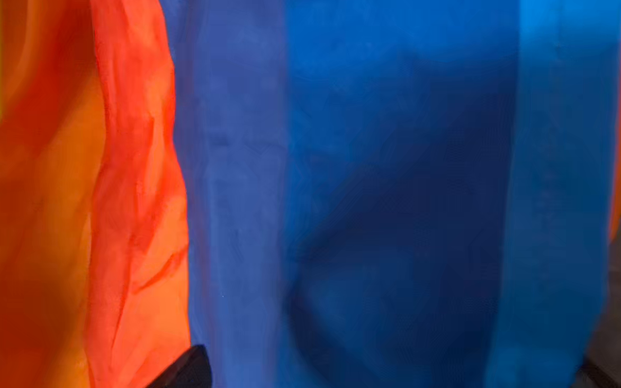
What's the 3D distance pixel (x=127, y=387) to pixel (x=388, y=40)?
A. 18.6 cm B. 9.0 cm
A.

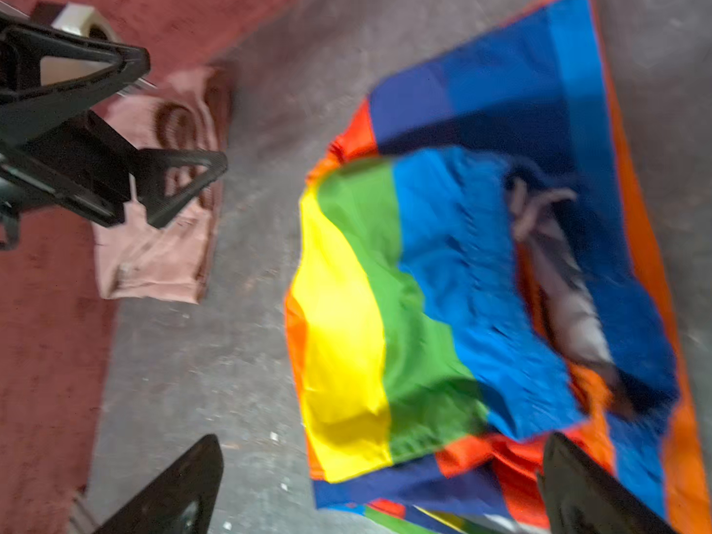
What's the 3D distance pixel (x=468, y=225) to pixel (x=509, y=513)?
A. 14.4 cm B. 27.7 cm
A.

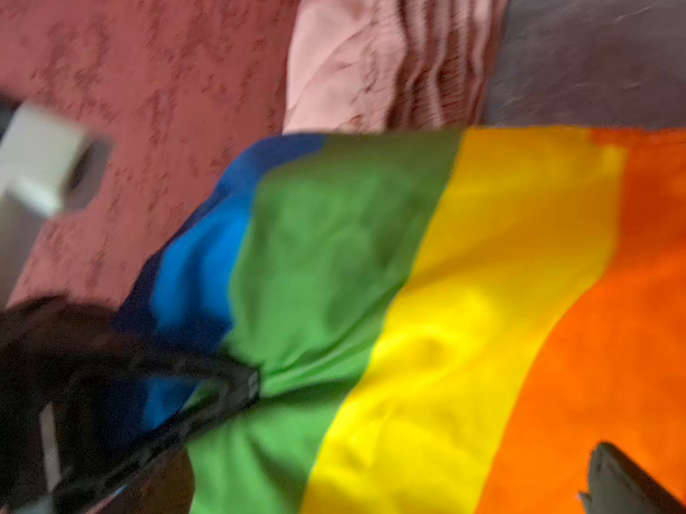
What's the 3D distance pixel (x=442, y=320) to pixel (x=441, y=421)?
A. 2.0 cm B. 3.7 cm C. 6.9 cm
B.

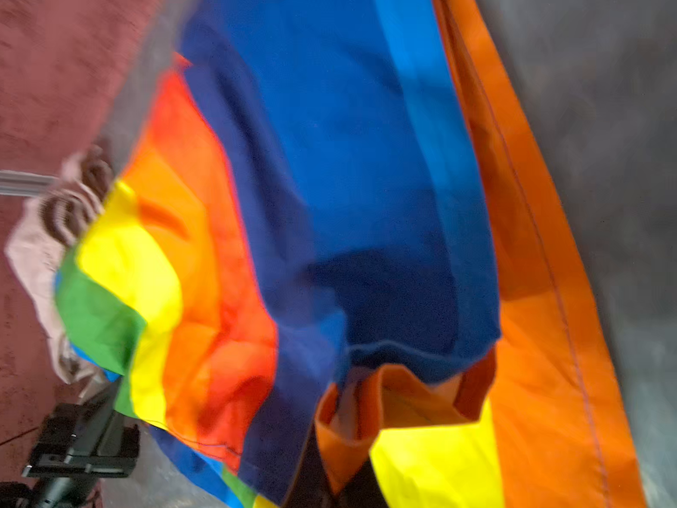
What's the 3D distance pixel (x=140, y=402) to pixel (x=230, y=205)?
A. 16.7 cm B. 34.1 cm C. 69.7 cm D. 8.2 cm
A.

